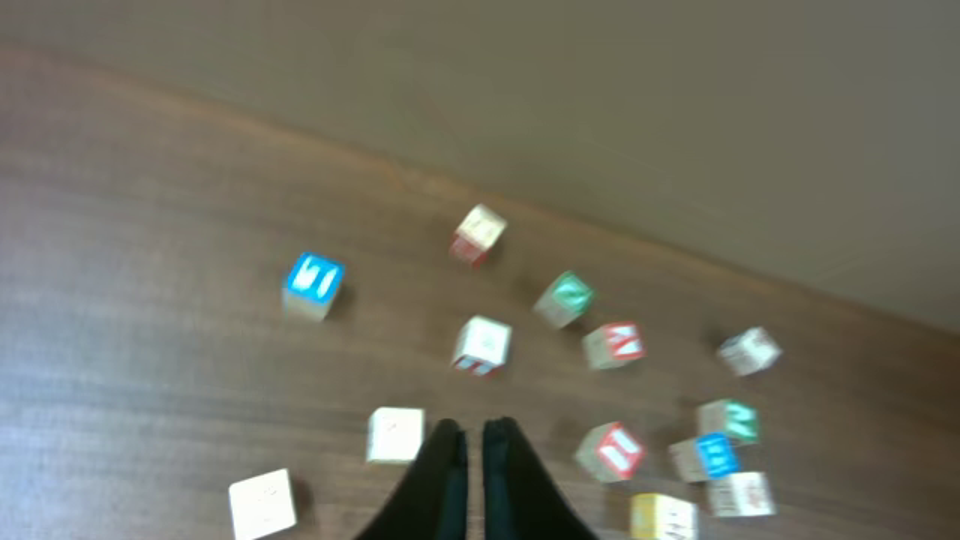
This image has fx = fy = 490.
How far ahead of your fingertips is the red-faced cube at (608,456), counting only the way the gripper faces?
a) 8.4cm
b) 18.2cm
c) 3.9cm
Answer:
b
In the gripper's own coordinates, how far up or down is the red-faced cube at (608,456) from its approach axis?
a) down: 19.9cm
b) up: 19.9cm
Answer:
a
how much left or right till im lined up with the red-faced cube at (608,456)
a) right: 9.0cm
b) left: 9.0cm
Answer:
a
